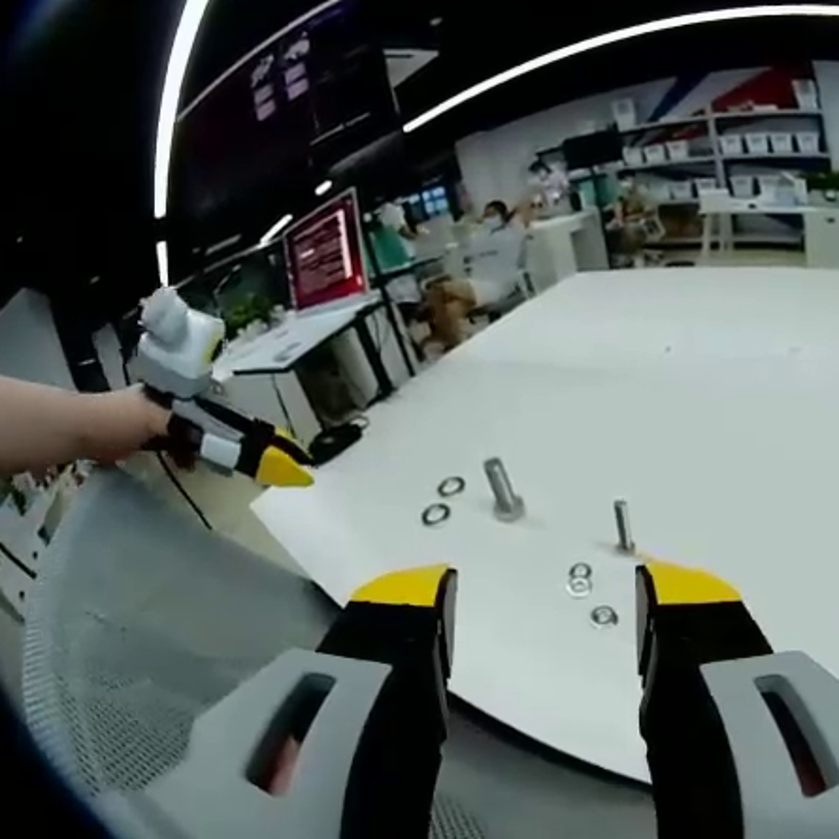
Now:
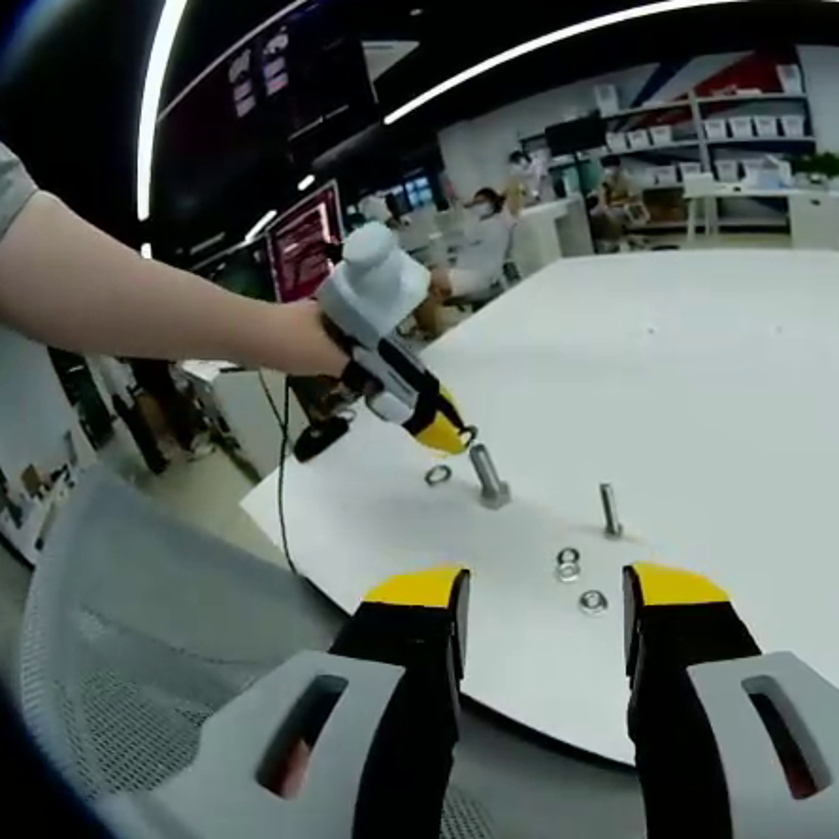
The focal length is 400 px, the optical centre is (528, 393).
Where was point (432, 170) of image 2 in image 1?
[449, 180]
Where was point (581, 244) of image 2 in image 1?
[596, 258]
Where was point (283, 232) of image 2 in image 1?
[300, 238]
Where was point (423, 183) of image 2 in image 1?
[439, 193]
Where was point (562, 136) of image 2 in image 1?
[579, 150]
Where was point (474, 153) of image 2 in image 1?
[491, 164]
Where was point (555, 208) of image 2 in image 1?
[571, 221]
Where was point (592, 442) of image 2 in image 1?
[607, 457]
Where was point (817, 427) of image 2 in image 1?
[829, 446]
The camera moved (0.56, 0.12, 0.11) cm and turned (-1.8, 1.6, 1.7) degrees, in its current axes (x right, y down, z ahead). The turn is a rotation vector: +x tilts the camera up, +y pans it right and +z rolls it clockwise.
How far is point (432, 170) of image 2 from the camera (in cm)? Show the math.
Match in image 1: (449, 180)
Lens distortion: too large to triangulate
Depth ≈ 522.9 cm
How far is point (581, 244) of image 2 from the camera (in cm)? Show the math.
Match in image 1: (596, 258)
Lens distortion: too large to triangulate
Depth ≈ 392.0 cm
